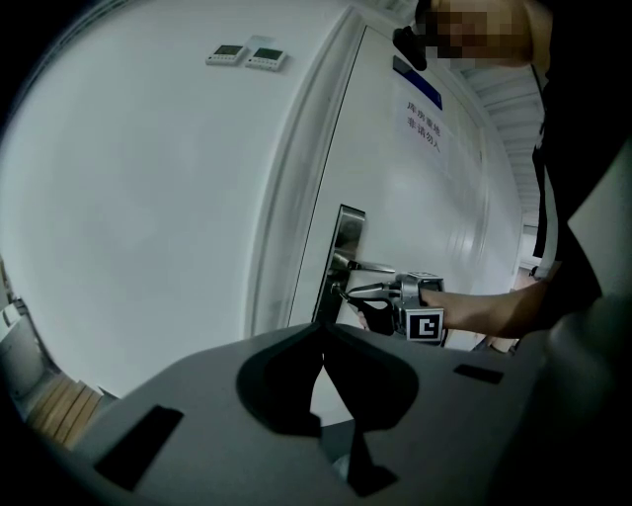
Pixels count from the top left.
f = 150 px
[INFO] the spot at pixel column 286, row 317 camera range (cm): 34.9
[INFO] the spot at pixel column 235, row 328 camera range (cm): 30.0
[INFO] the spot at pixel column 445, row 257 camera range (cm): 51.3
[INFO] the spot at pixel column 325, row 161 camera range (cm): 30.7
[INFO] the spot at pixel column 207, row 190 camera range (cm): 24.2
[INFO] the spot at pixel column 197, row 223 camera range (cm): 24.6
